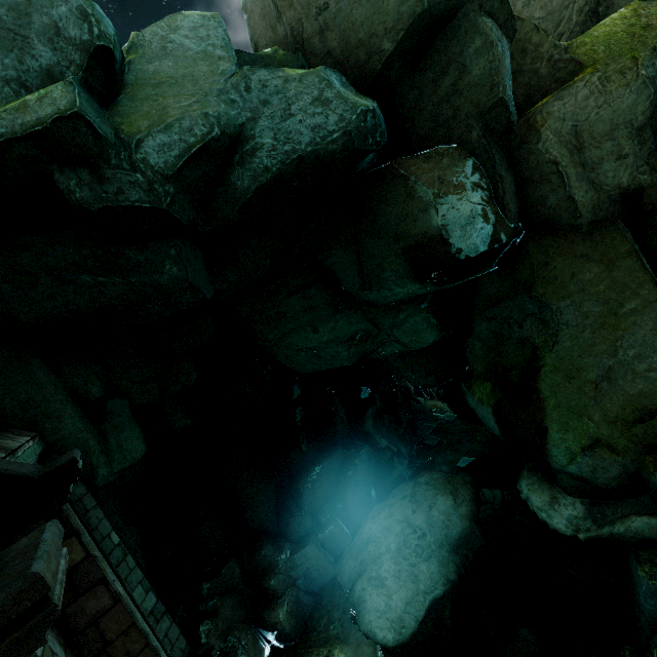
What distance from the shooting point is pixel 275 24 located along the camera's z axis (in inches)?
282

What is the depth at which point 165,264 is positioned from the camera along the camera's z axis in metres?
6.57

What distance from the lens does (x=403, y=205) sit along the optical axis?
7480 mm

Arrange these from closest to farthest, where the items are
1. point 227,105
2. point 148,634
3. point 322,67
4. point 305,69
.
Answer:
point 148,634
point 227,105
point 322,67
point 305,69

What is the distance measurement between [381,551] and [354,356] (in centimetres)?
655

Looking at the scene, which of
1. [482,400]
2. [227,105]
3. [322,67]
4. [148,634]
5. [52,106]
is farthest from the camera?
[482,400]

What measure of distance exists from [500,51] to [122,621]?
438 inches

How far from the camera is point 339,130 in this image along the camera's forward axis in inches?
253

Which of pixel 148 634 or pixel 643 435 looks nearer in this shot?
pixel 148 634

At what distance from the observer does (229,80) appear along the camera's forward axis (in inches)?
244

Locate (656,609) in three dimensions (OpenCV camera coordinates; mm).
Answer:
(6088, 5212, 6098)

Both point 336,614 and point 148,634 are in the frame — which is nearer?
point 148,634

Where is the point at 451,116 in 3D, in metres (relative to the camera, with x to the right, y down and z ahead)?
(2.68, -4.64, 7.18)

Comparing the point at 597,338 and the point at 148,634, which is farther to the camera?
the point at 597,338

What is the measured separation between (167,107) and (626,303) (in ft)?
31.9

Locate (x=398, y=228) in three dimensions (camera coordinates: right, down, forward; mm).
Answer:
(1661, -2365, 7762)

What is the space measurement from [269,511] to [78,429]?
13.7m

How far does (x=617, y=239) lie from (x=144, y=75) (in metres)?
9.94

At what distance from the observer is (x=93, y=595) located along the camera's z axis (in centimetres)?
373

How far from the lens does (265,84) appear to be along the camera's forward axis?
6270mm

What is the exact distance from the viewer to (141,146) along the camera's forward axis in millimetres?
5539

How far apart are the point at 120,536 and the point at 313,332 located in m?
7.69

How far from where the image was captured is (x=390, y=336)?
11.0 m
